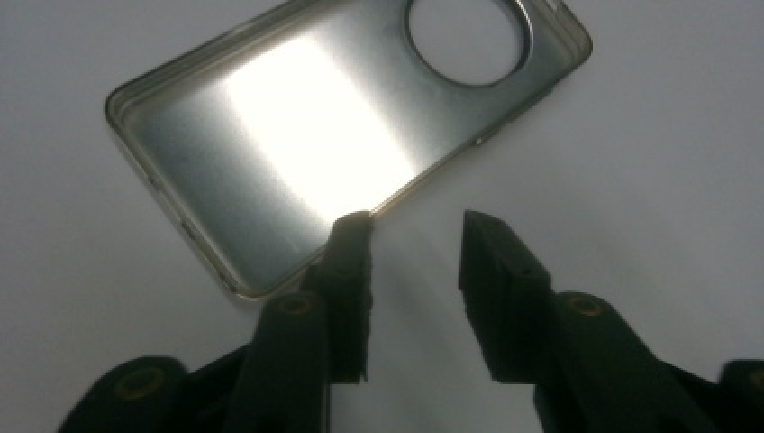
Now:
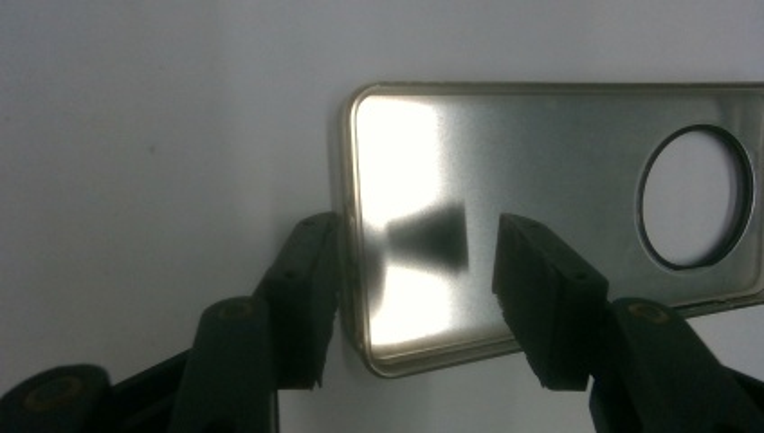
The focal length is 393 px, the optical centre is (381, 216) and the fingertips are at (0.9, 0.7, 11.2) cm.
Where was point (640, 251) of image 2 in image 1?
[449, 90]
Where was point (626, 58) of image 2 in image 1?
out of view
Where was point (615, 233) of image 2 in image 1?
[415, 89]
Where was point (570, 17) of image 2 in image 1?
out of view
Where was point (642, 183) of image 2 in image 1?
[410, 41]
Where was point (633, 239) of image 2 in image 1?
[435, 84]
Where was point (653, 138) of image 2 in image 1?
[391, 8]
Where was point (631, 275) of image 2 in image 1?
[454, 111]
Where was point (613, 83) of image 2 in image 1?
out of view
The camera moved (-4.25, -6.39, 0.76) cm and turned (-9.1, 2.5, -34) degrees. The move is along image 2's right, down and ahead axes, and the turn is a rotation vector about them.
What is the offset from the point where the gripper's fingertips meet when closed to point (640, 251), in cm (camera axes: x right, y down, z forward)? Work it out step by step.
Same point in image 1: (449, 90)
Lens distortion: small
Corrected for the turn = (449, 90) rotated by (9.1, -2.5, 34) degrees = (515, 82)
Disparity in y = 82 - 251 = -169 px
Pixels from centre = 82 - 216 = -134 px
Depth = (focal length × move down - pixels from centre × move ahead) / disparity = (393 × (-6.39) - (-134) × 0.76) / (-169) = (-2511.27 - (-101.84)) / (-169) = -2409.43 / (-169) = 14.3 cm
Right of the camera = (x - centre x) × depth / focal length = (640 - 381) × 14.3 / 393 = 9.4 cm
Down from the camera = (y - centre y) × depth / focal length = (251 - 216) × 14.3 / 393 = 1.3 cm
Offset = (right, down, depth) - fingertips = (9.4, 1.3, 14.3) - (0.9, 0.7, 11.2) = (8.5, 0.6, 3.1) cm
Between the fingers? no
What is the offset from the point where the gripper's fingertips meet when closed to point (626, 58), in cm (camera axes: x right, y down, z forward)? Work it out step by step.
Same point in image 1: out of view, so can't triangulate
Estimated depth ≈ 13.2 cm
Right of the camera = (x - centre x) × depth / focal length = (626 - 381) × 13.2 / 393 = 8.2 cm
Down from the camera = (y - centre y) × depth / focal length = (58 - 216) × 13.2 / 393 = -5.3 cm
Offset = (right, down, depth) - fingertips = (8.2, -5.3, 13.2) - (0.9, 0.7, 11.2) = (7.3, -6.0, 2.0) cm
Between the fingers? no
